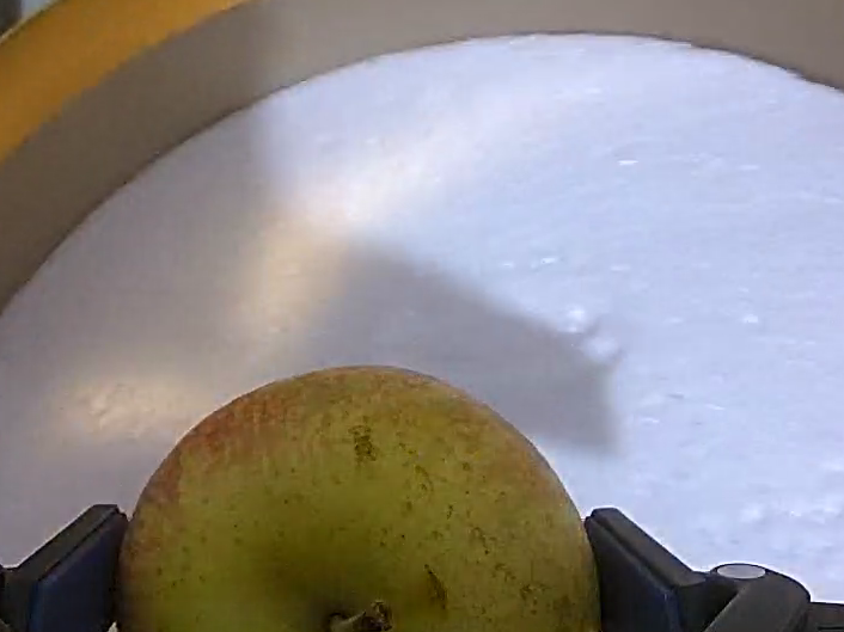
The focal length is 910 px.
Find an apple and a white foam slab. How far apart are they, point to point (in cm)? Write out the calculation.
Apple: pixel (356, 575), depth ~ 10.8 cm
White foam slab: pixel (768, 327), depth ~ 18.9 cm
Offset across the image ~ 9.6 cm
Depth offset = 18.9 - 10.8 = 8.1 cm
Straight-line distance = sqrt(offset across the image**2 + depth offset**2) = sqrt(9.6**2 + 8.1**2) = 12.6 cm
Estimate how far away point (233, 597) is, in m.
0.108
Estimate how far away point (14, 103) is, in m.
0.214
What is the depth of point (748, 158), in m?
0.204
